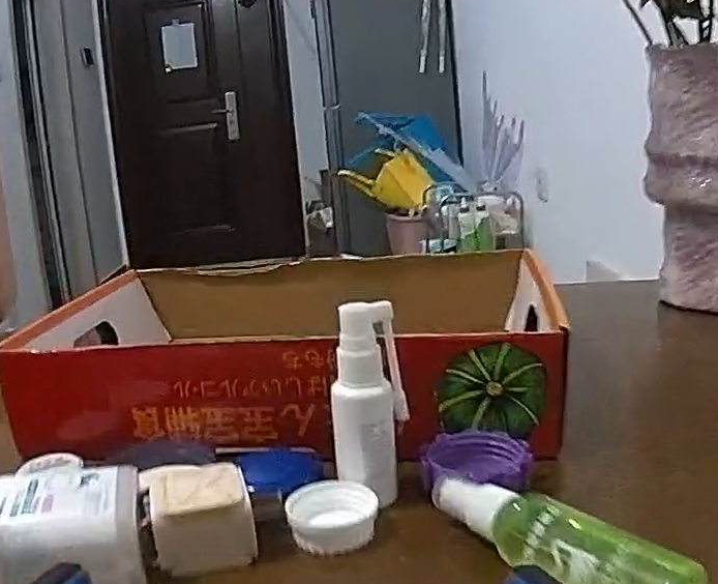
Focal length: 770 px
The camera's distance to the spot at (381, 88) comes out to 3.1 meters.
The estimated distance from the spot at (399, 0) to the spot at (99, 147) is 2.4 meters.
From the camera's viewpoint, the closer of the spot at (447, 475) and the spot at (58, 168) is the spot at (447, 475).
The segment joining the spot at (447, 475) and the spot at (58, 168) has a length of 4.1 meters.
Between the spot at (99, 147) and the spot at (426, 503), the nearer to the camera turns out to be the spot at (426, 503).
